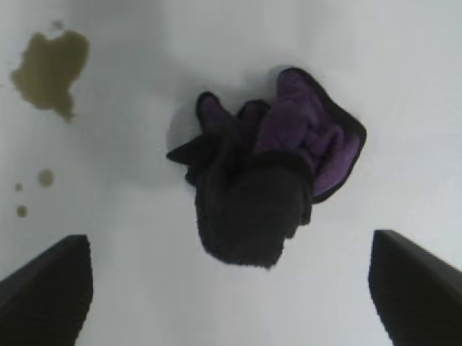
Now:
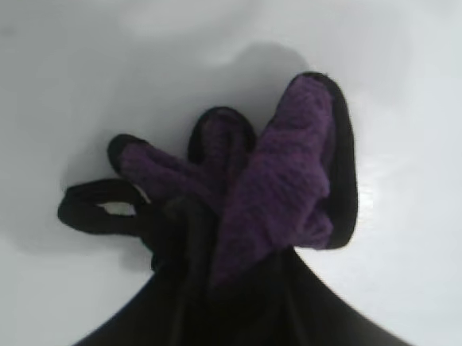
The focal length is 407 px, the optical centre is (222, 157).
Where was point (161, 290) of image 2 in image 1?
on the gripper
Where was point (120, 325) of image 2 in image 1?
on the gripper
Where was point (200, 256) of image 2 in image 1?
on the gripper
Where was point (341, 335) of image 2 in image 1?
on the gripper
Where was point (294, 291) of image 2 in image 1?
on the gripper
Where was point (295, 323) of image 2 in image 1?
on the gripper
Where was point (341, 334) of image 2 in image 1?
on the gripper
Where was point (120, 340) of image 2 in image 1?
on the gripper
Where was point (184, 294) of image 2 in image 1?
on the gripper
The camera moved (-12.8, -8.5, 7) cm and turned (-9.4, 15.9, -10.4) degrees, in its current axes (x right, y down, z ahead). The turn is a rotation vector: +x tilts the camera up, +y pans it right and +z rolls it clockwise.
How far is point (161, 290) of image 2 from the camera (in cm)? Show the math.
Same point in image 1: it moves with the camera, so can't triangulate
Depth by eye ~ 8.6 cm
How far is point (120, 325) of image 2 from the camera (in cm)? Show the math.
Same point in image 1: it moves with the camera, so can't triangulate
Depth by eye ~ 7.3 cm
